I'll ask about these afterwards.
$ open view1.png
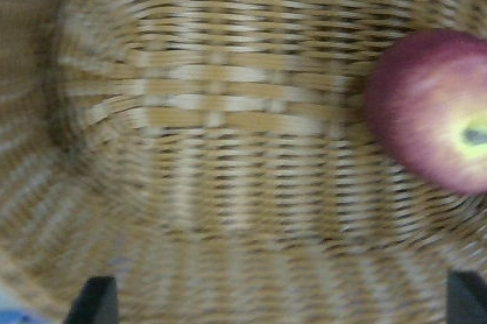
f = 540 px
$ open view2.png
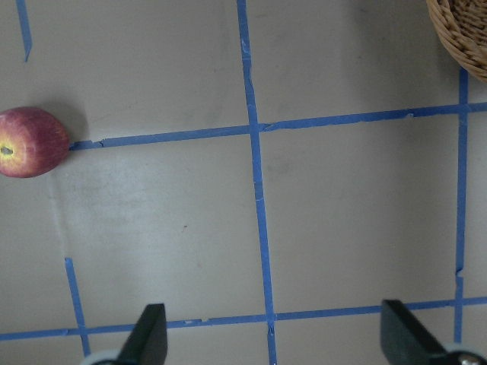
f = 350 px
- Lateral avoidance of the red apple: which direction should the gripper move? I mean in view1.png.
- Left.
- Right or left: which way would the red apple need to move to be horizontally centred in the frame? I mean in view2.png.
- Right.
